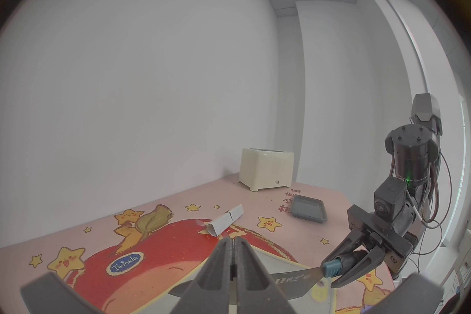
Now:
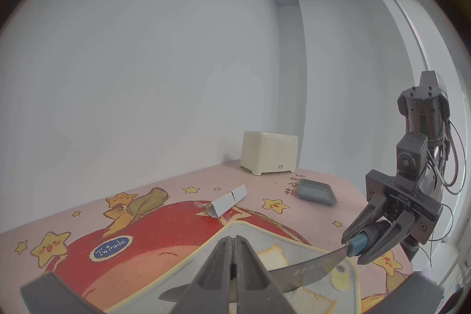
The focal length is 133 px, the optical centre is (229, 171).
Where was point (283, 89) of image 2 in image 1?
[282, 103]
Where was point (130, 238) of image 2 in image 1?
[141, 254]
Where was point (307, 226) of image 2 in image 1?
[296, 244]
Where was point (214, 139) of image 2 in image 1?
[214, 156]
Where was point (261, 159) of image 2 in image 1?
[258, 176]
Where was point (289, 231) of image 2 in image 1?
[279, 249]
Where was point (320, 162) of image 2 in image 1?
[317, 174]
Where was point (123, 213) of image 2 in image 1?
[133, 231]
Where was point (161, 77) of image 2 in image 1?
[164, 100]
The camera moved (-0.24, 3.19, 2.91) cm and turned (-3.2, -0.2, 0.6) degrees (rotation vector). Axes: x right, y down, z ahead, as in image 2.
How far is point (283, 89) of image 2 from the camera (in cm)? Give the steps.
Same point in image 1: (282, 103)
Lens distortion: too large to triangulate
Depth ~ 83.8 cm
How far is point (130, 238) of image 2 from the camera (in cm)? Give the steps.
Same point in image 1: (141, 254)
Lens distortion: too large to triangulate
Depth ~ 14.0 cm
